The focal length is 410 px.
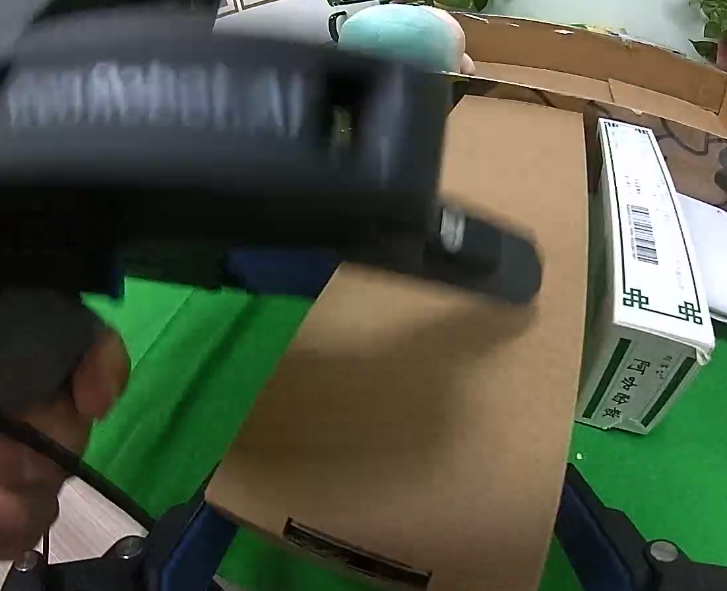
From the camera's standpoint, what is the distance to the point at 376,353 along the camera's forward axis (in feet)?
0.317

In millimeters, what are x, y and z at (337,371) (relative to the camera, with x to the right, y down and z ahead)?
(-6, 18, 95)

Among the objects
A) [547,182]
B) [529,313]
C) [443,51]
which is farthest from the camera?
[443,51]

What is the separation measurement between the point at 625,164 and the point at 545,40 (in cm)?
37.4

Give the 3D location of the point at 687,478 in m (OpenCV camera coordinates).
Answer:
(0.131, 0.070, 0.113)

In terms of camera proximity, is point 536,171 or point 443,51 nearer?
point 536,171

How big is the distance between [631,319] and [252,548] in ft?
0.528

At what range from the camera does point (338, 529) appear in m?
0.072

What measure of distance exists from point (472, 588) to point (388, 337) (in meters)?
0.061

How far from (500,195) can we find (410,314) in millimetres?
72

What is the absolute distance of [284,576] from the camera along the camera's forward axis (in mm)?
126

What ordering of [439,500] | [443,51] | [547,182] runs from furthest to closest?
[443,51] > [547,182] > [439,500]

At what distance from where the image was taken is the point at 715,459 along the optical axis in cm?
11.4

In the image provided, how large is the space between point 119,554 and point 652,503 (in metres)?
0.173

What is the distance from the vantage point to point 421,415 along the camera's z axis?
3.36 inches

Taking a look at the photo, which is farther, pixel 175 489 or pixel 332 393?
pixel 175 489

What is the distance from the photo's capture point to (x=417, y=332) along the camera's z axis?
0.100m

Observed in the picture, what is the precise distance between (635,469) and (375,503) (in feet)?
0.394

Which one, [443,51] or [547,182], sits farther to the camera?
[443,51]

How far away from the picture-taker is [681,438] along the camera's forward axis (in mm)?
126

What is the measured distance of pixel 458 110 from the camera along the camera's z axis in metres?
0.208

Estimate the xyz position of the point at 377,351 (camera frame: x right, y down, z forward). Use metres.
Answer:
(0.003, 0.013, 0.097)

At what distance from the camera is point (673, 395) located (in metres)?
0.111
